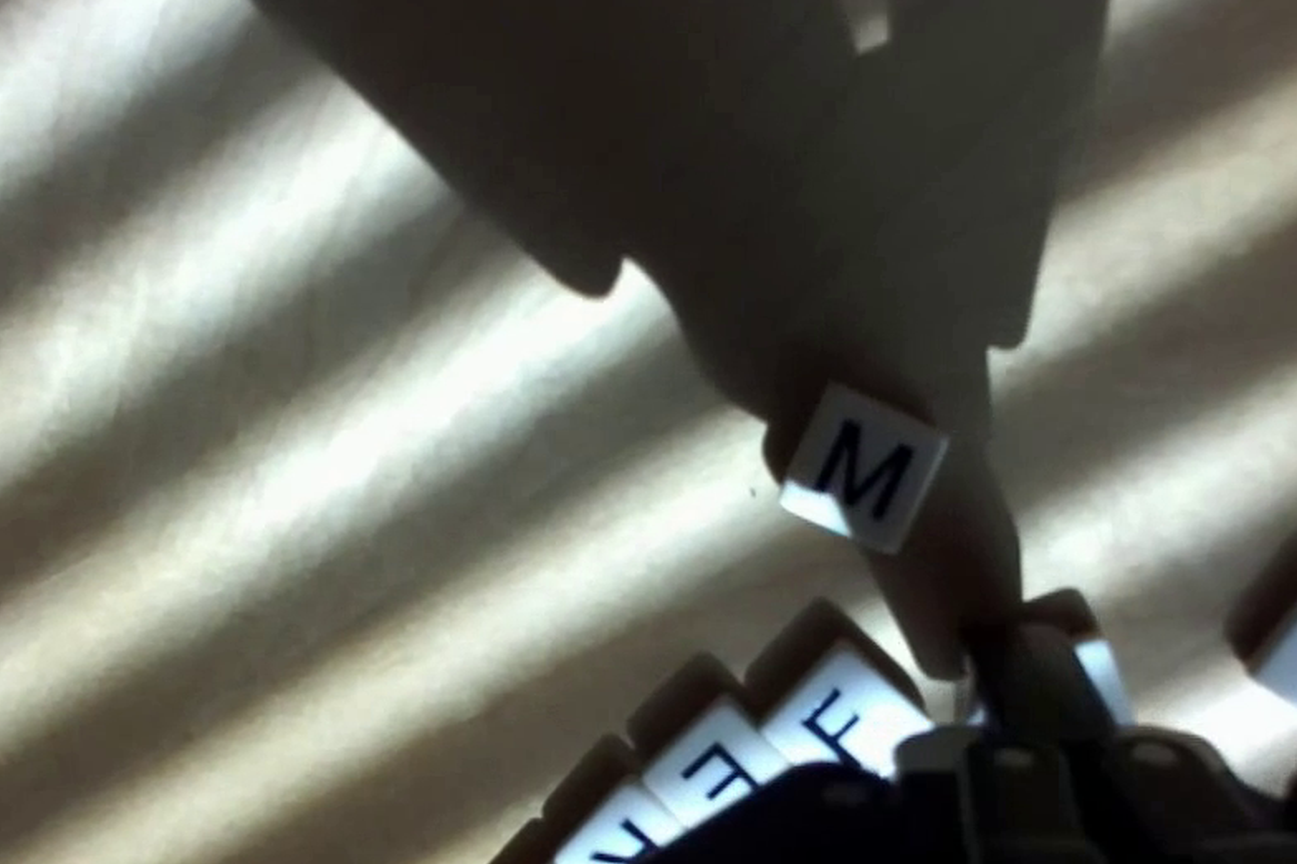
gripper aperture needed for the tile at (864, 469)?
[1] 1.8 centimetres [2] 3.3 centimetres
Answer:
[1] 1.8 centimetres
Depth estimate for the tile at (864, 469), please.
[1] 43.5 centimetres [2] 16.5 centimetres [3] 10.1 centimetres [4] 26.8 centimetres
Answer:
[2] 16.5 centimetres
